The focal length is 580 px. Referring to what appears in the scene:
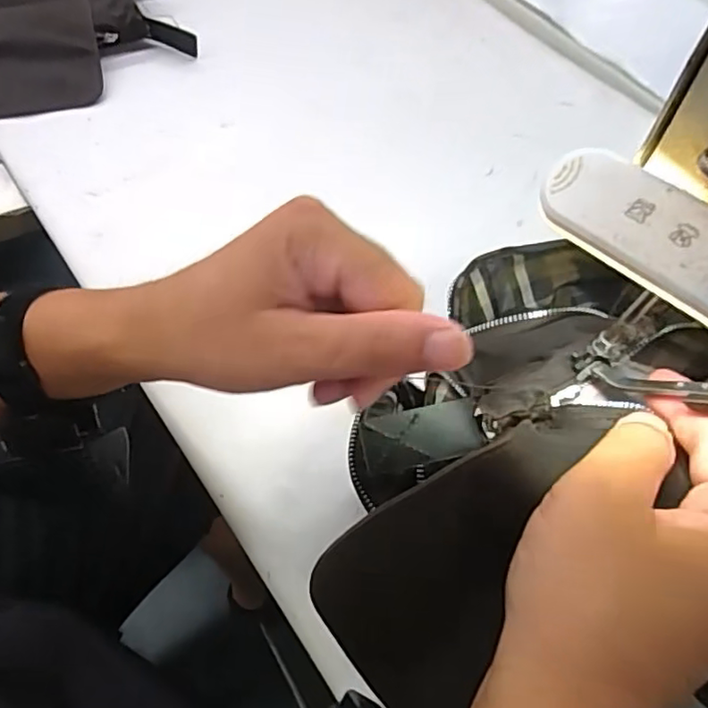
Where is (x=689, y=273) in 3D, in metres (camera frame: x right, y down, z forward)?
(0.088, -0.020, 0.173)

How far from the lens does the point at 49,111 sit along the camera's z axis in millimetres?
523

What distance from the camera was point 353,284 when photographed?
0.697 feet

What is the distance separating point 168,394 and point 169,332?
18.3 cm

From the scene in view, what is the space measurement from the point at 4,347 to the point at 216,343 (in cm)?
11.1

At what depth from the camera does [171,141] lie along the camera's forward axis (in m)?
0.53

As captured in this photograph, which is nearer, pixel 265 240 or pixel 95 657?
pixel 265 240

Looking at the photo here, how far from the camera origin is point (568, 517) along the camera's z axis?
8.03 inches

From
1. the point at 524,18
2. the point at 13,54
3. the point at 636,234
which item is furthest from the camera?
the point at 524,18

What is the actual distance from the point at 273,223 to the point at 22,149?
42.0 centimetres

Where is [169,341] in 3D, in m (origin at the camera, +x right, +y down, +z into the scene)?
(-0.073, -0.004, 0.219)

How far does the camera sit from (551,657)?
0.18 meters

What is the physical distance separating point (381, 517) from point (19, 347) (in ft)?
0.57

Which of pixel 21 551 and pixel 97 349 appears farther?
pixel 21 551

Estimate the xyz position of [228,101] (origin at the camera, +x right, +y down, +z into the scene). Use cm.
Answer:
(-12.8, -24.1, 56.7)

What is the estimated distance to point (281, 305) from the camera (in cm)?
21.4

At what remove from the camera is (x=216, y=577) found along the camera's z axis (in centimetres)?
98.0

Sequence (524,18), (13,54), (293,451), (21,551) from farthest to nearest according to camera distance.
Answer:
1. (524,18)
2. (13,54)
3. (21,551)
4. (293,451)

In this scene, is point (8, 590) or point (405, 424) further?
point (8, 590)

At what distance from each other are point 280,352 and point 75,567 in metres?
0.36

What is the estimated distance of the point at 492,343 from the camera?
33.1 cm

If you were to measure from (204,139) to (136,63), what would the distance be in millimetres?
128

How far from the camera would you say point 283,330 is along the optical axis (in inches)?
8.14
